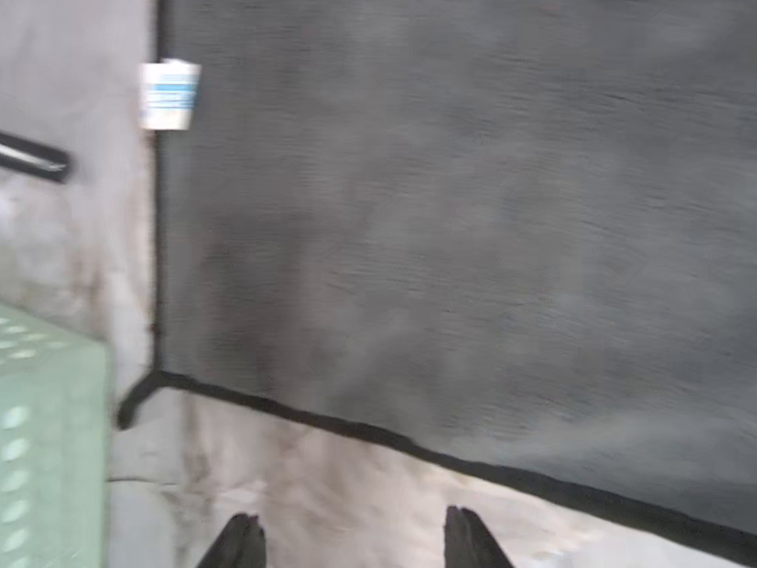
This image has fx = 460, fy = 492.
How far must the end effector move forward until its tips are level with the green basket at (5,379)? In meters, please. Return JSON.
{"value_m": 0.085}
You're trying to reach the green basket at (5,379). Move left or right? Return JSON.
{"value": "left"}
